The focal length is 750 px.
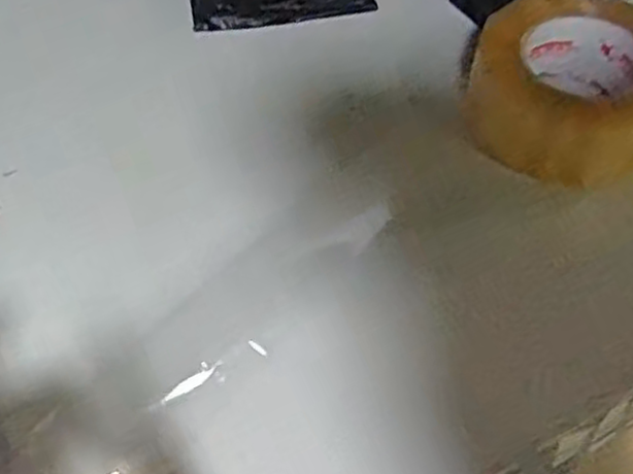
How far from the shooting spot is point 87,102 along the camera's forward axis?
0.536m

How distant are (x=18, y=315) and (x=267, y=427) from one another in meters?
0.159

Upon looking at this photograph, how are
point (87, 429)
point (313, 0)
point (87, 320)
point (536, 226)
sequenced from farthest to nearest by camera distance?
1. point (313, 0)
2. point (536, 226)
3. point (87, 320)
4. point (87, 429)

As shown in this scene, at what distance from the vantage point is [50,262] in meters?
0.449

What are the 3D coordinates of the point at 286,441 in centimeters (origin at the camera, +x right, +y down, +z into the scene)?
(-1.7, 11.3, 39.9)

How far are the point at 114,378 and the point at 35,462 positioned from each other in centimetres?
6.2

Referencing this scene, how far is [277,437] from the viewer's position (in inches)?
15.70

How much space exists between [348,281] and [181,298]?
103 millimetres

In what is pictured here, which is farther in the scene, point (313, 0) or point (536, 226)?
point (313, 0)

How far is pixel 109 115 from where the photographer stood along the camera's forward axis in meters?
0.526

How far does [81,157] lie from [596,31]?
0.357 meters

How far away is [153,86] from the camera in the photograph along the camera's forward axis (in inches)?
21.44

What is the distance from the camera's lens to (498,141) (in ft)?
1.692

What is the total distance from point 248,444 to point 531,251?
0.725 feet

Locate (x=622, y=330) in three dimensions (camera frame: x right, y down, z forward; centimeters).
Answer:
(18.0, 5.7, 44.8)

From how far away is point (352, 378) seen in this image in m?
0.432

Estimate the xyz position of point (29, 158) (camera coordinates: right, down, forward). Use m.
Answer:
(-0.193, -0.051, 0.501)

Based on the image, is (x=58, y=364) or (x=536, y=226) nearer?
(x=58, y=364)

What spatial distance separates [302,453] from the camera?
1.307 feet

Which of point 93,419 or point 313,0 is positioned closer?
point 93,419

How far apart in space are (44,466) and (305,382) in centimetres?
14.9

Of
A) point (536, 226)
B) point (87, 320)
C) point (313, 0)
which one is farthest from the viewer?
point (313, 0)

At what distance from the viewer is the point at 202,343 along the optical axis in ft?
1.401
